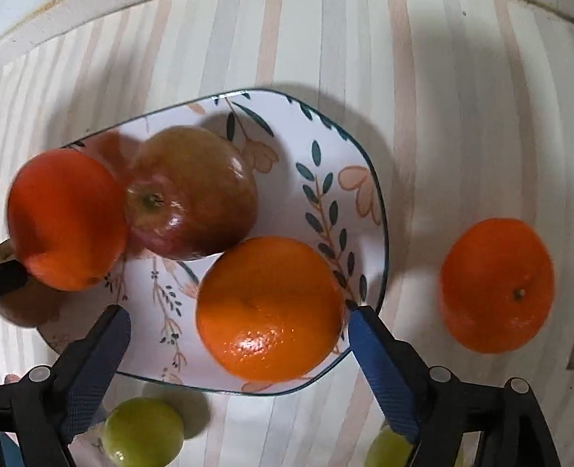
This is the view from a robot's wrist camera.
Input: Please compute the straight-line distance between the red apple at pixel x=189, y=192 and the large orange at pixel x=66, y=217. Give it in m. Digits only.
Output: 0.071
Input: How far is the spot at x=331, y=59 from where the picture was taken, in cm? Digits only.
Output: 16.6
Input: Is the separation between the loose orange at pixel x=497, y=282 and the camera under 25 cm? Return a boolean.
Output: true
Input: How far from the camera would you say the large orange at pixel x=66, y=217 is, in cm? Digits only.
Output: 12.6
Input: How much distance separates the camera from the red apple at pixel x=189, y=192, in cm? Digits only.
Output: 11.6
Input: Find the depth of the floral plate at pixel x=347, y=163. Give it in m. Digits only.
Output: 0.140
